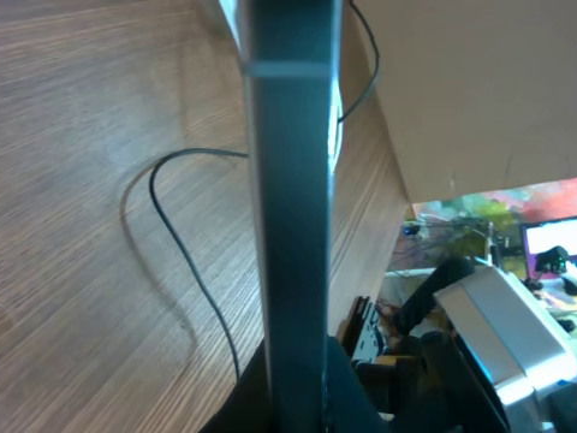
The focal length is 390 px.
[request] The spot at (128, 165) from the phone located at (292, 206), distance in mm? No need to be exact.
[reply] approx. 305 mm
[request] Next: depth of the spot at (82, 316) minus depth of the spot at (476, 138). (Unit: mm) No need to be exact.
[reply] approx. -515 mm
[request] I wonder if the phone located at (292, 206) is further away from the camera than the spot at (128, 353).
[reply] no
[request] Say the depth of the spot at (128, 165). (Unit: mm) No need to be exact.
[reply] approx. 323 mm
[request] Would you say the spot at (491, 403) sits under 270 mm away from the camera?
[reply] yes
